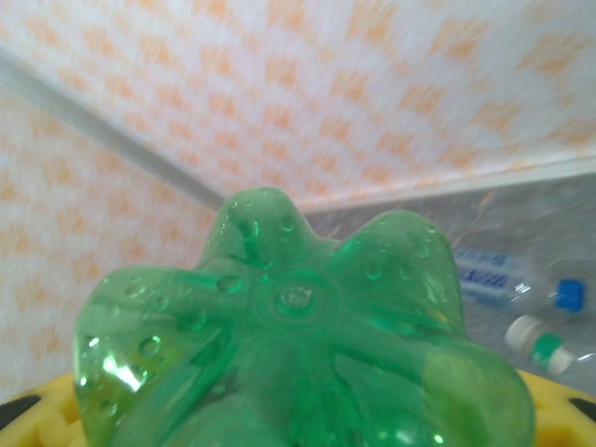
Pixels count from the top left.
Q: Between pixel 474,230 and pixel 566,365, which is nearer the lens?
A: Pixel 566,365, it seems.
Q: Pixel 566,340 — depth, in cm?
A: About 36 centimetres.
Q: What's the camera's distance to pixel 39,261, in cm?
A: That's 64 centimetres.
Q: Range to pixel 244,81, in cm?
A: Looks like 53 centimetres.
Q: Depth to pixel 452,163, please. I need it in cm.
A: Roughly 56 centimetres.
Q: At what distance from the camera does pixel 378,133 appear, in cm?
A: 55 centimetres from the camera.
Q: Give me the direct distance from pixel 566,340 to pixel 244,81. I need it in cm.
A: It comes to 50 centimetres.
